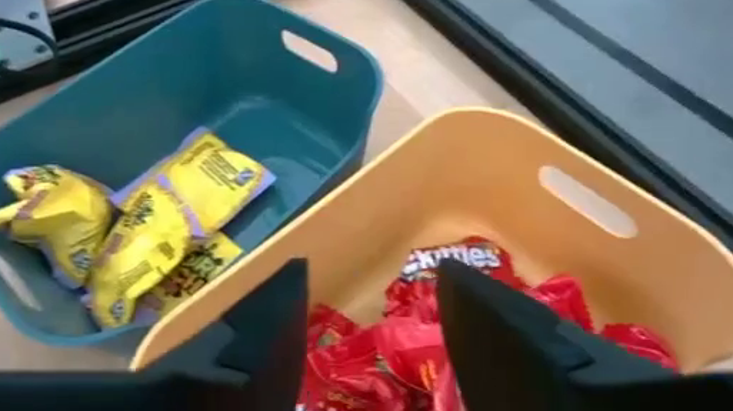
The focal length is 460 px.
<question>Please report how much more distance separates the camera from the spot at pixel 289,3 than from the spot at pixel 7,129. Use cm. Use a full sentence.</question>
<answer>Behind the spot at pixel 7,129, at a greater camera distance, sits the spot at pixel 289,3, by 18.4 centimeters.</answer>
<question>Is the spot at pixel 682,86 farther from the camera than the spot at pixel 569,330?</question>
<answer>yes</answer>
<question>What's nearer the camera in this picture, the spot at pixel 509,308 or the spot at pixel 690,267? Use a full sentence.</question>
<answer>For the spot at pixel 509,308 versus the spot at pixel 690,267, closer to the camera is the spot at pixel 509,308.</answer>
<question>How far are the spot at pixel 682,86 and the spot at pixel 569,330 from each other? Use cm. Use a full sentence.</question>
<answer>A string stretched from the spot at pixel 682,86 to the spot at pixel 569,330 would measure 179.8 centimeters.</answer>
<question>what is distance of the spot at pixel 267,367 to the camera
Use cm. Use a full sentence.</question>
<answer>The picture puts the spot at pixel 267,367 at a depth of 6.4 centimeters.</answer>
